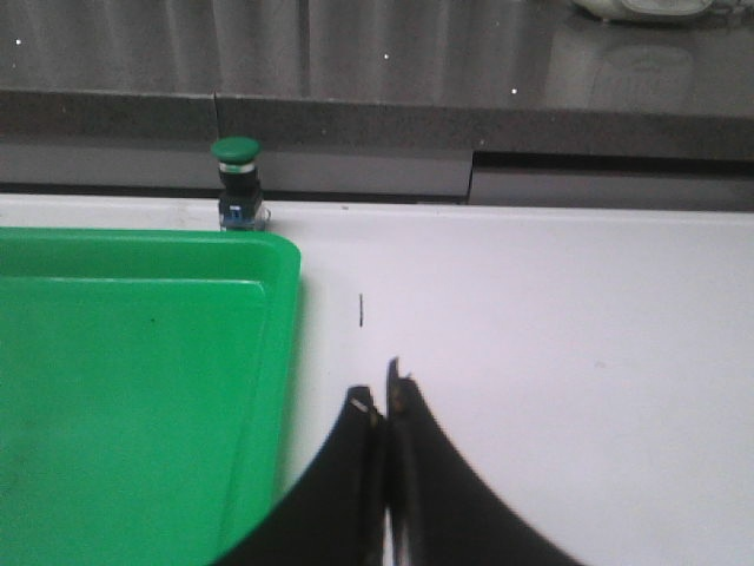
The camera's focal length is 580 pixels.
Distance the end effector must still advance to come level with the green tray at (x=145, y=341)? Round it. Say it as you would aloud.
nine inches
Should the hand be moved left or right to match up with the green tray?
left
